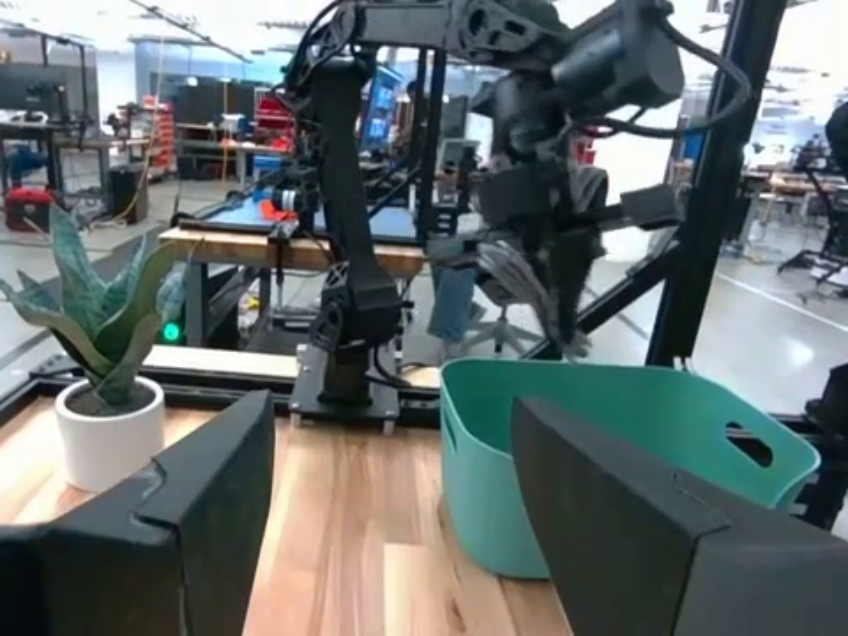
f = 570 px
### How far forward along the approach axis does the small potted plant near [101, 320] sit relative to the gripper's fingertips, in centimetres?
About 36.2 cm

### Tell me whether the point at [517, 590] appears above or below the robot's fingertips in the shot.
Below

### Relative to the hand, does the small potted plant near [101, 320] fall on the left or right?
Left

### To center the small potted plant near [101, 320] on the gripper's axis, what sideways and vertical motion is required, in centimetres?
Left: 22.9 cm / down: 10.9 cm

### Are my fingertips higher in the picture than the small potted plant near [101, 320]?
No

